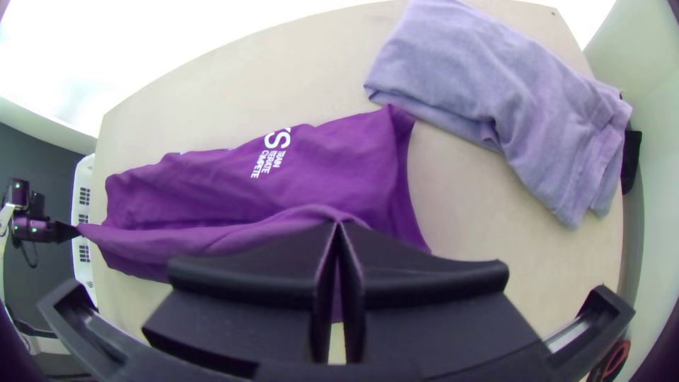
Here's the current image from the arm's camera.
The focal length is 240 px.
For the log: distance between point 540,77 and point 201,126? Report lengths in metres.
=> 0.44
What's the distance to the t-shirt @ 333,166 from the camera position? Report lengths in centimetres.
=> 20
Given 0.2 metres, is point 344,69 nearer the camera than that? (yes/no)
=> No
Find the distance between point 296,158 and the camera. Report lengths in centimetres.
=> 21
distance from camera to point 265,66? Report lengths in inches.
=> 12
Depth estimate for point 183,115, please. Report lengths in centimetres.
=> 35
